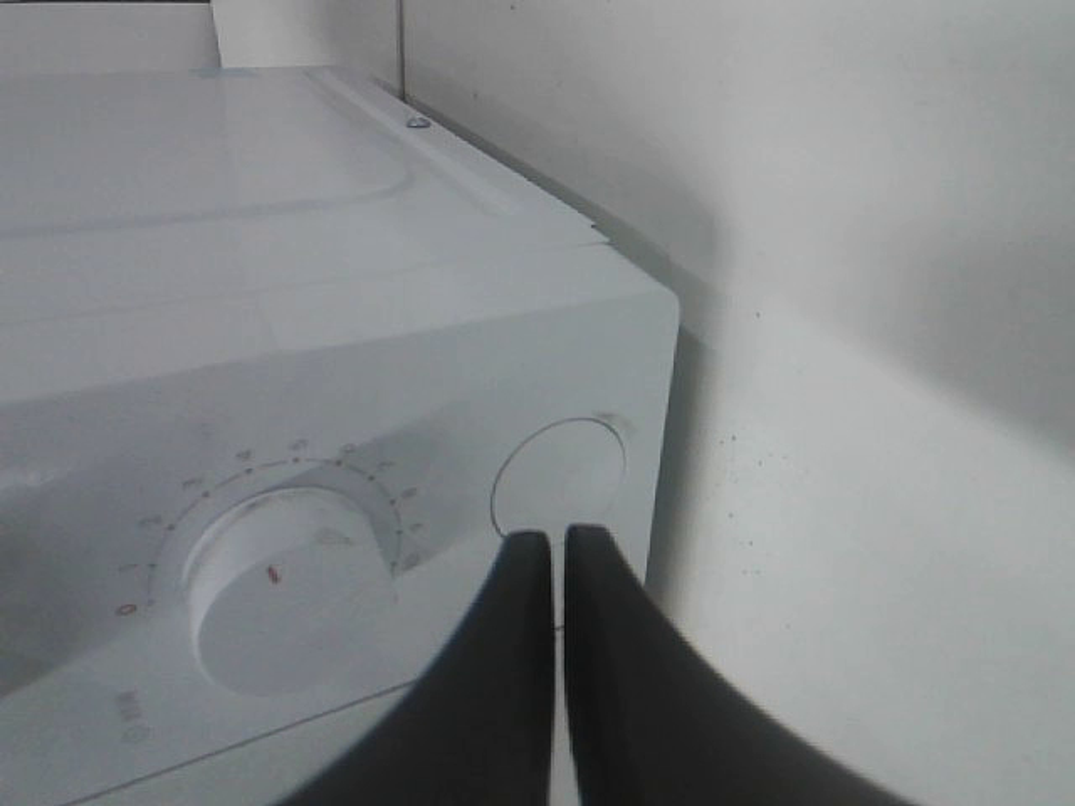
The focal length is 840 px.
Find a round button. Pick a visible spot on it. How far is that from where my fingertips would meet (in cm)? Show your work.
Where the fingertips would meet: at (539, 591), depth ≈ 12.0 cm
Round button: at (289, 578), depth ≈ 15.1 cm
Forward = object depth - fingertip depth = 15.1 - 12.0 = 3.1 cm
Right of the fingertips ≈ -4.5 cm
Down from the fingertips ≈ 0.6 cm
Straight-line distance = √(forward² + right² + down²) = √(3.1² + (-4.5)² + 0.6²) = 5.5 cm
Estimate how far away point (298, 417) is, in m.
0.155
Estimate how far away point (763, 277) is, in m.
0.189
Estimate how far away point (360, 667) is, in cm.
19.1
